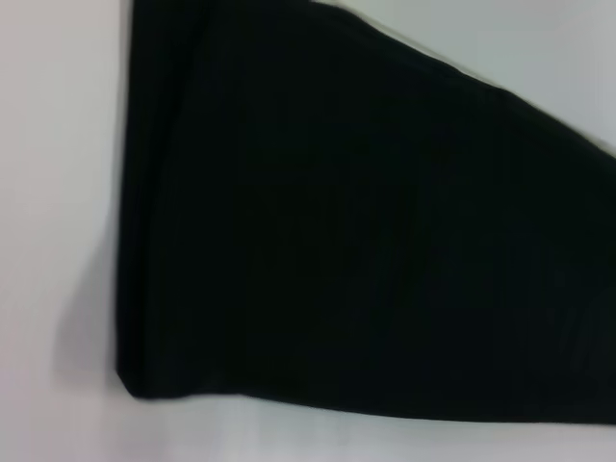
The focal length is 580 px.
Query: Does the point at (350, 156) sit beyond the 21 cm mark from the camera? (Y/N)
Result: Y
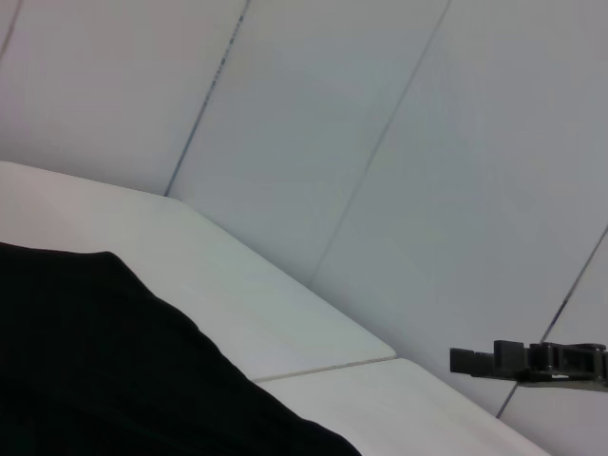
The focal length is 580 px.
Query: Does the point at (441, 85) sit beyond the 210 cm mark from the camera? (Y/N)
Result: N
